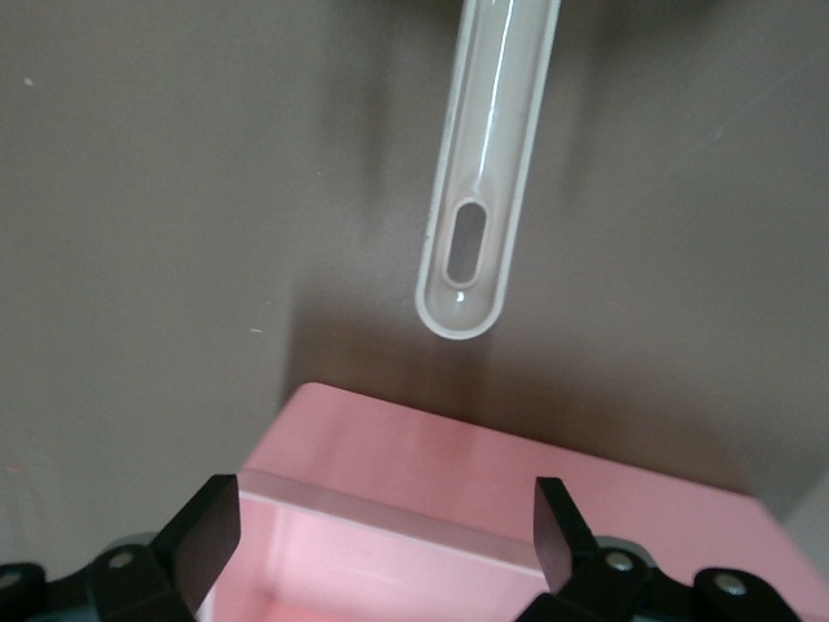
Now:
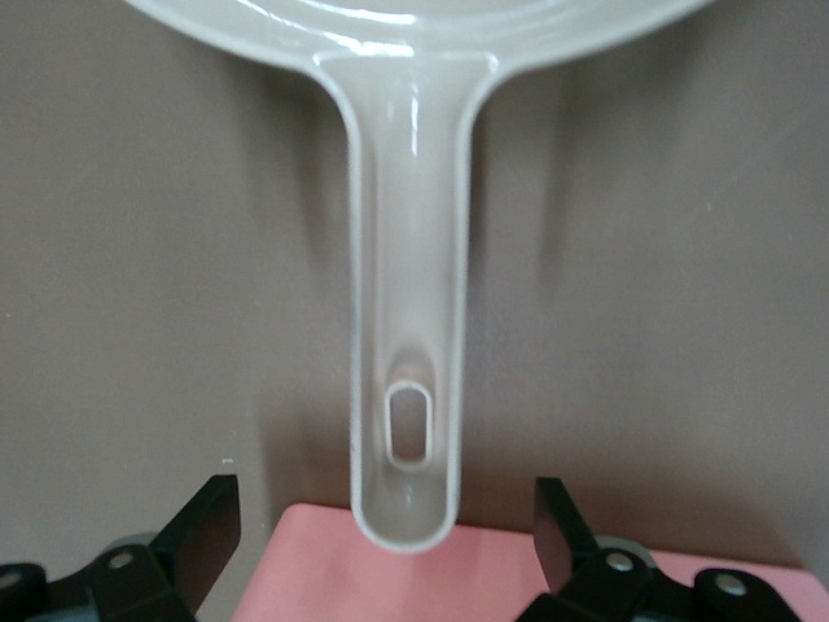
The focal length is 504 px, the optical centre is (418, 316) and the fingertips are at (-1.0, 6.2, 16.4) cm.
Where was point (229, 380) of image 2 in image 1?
[276, 248]
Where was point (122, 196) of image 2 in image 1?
[219, 52]
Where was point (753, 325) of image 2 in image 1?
[738, 250]
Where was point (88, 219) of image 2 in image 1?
[183, 71]
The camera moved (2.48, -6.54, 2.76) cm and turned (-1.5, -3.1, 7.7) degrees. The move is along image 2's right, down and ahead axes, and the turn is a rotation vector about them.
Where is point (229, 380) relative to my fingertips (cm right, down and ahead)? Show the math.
Match in image 1: (276, 248)
Lens distortion: small
Without the rotation = (276, 248) rotated by (1.5, 3.1, -7.7) degrees = (296, 253)
Disparity in y = 253 - 380 = -127 px
Pixels from centre = 253 - 316 = -63 px
Depth = (focal length × move down - pixels from centre × move ahead) / disparity = (504 × (-6.54) - (-63) × 2.76) / (-127) = (-3296.16 - (-173.88)) / (-127) = -3122.28 / (-127) = 24.6 cm
Right of the camera = (x - centre x) × depth / focal length = (229 - 418) × 24.6 / 504 = -9.2 cm
Down from the camera = (y - centre y) × depth / focal length = (380 - 316) × 24.6 / 504 = 3.1 cm
From the fingertips = (right, down, depth) - fingertips = (-9.2, 3.1, 24.6) - (-1.0, 6.2, 16.4) = (-8.2, -3.1, 8.2) cm
Between the fingers? no
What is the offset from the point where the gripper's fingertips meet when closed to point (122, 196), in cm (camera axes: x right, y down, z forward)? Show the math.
Match in image 1: (219, 52)
Lens distortion: small
Without the rotation = (219, 52) rotated by (1.5, 3.1, -7.7) degrees = (214, 68)
Disparity in y = 68 - 196 = -128 px
Pixels from centre = 68 - 316 = -248 px
Depth = (focal length × move down - pixels from centre × move ahead) / disparity = (504 × (-6.54) - (-248) × 2.76) / (-128) = (-3296.16 - (-684.48)) / (-128) = -2611.68 / (-128) = 20.4 cm
Right of the camera ≈ -12.1 cm
Down from the camera ≈ -4.9 cm
From the fingertips = (right, down, depth) - fingertips = (-12.1, -4.9, 20.4) - (-1.0, 6.2, 16.4) = (-11.1, -11.1, 4.0) cm
Between the fingers? no
